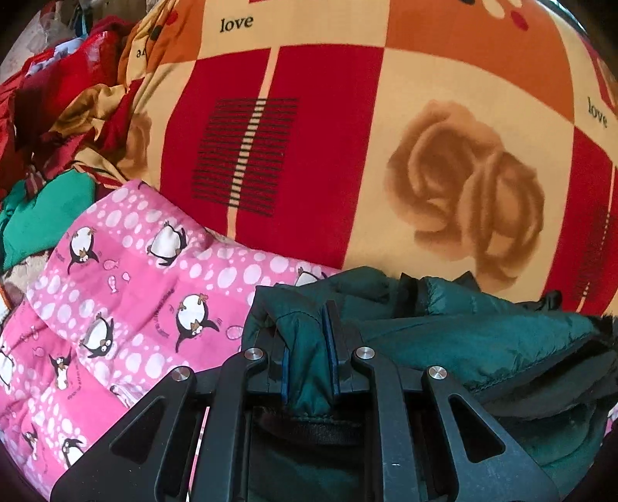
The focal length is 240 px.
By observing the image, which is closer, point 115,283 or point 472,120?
point 472,120

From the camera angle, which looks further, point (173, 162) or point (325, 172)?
point (173, 162)

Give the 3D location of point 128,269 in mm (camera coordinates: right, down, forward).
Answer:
(-204, 18, 217)

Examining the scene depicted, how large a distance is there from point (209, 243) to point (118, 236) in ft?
0.39

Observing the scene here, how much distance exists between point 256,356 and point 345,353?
0.03 meters

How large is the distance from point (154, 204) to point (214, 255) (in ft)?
0.37

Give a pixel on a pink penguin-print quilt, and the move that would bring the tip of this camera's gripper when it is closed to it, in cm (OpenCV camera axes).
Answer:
(128, 309), offset (-18.4, 2.3, 6.1)

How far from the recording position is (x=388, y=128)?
199 mm

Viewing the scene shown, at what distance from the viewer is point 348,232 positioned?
0.23 meters

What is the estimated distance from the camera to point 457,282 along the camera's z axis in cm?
20.9

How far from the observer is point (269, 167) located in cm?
24.3

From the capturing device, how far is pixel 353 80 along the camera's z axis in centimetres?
19.7

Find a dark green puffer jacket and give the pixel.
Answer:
(483, 340)

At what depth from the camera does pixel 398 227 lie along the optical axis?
0.22 m

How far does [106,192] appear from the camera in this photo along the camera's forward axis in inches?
9.31

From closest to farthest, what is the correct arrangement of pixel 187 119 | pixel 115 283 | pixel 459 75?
1. pixel 459 75
2. pixel 115 283
3. pixel 187 119

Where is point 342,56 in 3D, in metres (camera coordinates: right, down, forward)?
(0.040, -0.215, 0.191)

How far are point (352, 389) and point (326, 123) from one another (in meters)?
0.23

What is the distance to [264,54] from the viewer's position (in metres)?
0.22
